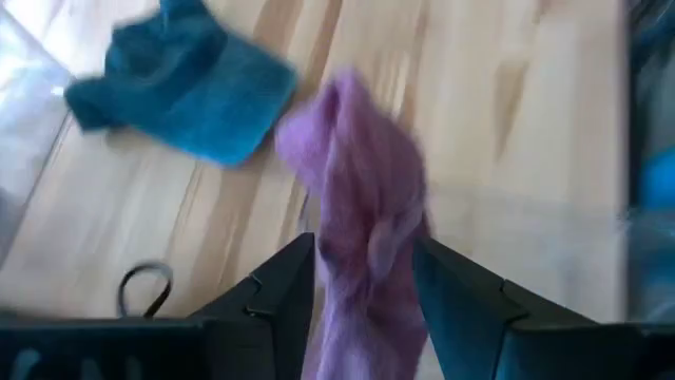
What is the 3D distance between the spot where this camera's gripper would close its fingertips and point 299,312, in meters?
0.04

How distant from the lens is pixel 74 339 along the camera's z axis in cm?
3.4

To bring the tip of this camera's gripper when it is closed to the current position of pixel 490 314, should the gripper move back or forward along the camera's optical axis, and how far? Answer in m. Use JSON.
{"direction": "back", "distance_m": 0.046}

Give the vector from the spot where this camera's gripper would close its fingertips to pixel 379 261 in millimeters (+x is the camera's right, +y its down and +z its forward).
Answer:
(5, 7, 23)

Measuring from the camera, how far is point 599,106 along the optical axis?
1.145 ft

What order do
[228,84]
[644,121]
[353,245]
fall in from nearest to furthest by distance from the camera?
[353,245] < [228,84] < [644,121]

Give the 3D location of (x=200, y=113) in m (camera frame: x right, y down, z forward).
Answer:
(-0.127, -0.072, 0.310)

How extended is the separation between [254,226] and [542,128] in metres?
0.30

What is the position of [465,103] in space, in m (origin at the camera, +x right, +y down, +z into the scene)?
(0.129, -0.092, 0.351)

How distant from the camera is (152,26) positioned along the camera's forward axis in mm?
328

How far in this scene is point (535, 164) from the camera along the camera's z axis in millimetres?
334

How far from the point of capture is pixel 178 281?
1.012 ft

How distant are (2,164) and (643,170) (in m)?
0.63

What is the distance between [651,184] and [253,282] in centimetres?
41.0

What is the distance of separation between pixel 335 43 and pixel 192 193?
8.54 inches

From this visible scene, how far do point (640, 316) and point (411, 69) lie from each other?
1.022 ft

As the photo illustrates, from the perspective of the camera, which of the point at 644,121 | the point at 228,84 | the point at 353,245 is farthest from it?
the point at 644,121

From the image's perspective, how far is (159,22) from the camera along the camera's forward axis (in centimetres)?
32.2

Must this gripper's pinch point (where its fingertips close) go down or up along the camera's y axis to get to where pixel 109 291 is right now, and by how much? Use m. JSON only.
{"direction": "down", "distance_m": 0.070}

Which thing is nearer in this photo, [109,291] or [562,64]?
[109,291]

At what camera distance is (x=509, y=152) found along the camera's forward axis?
0.34 meters

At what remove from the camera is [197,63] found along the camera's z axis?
0.30 metres

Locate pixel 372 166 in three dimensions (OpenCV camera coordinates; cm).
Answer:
(1.3, -1.1, 13.7)

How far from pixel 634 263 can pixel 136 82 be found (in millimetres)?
482

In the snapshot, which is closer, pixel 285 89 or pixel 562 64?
pixel 285 89

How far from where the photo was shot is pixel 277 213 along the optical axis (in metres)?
0.32

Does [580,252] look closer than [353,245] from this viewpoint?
No
